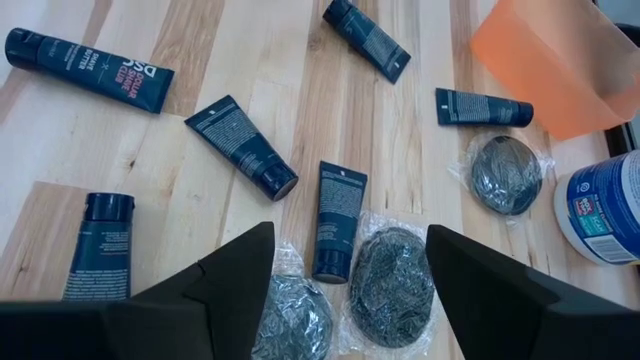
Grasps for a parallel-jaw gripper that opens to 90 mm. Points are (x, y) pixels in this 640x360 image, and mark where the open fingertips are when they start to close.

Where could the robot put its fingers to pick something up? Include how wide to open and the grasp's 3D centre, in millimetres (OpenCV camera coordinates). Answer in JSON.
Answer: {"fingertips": [[64, 244], [151, 246]], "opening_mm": 53, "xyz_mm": [-146, 44, 223]}

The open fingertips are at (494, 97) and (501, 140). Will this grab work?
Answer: Yes

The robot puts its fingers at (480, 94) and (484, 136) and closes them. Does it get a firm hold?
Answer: Yes

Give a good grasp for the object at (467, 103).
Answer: [[472, 84], [496, 145]]

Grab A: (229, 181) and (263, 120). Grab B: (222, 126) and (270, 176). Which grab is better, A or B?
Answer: A

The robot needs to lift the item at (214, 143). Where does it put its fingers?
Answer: [[218, 172], [271, 131]]

